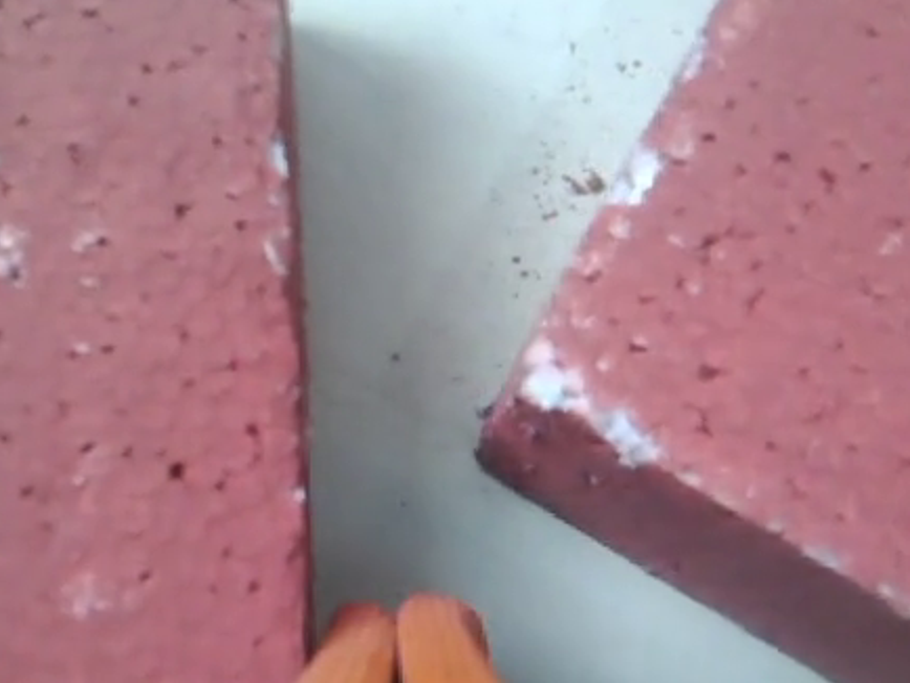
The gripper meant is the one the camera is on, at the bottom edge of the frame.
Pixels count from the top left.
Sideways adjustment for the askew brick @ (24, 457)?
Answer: Left 39 mm
